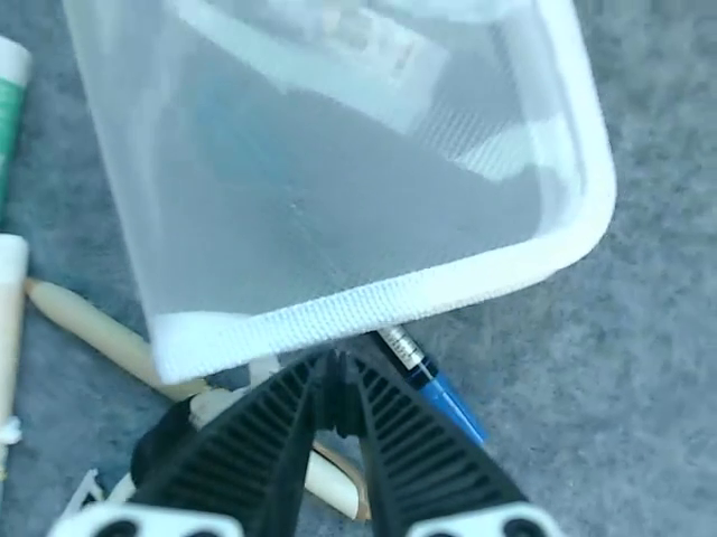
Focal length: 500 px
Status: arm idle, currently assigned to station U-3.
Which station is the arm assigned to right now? Station U-3
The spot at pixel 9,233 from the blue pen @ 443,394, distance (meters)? roughly 0.152 m
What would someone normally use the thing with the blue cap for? Writing or drawing
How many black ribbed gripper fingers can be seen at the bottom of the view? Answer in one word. Two
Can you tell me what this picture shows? A black gripper reaches over a mottled grey surface where a white-edged mesh pouch lies among scattered items, including a blue-capped pen or marker.
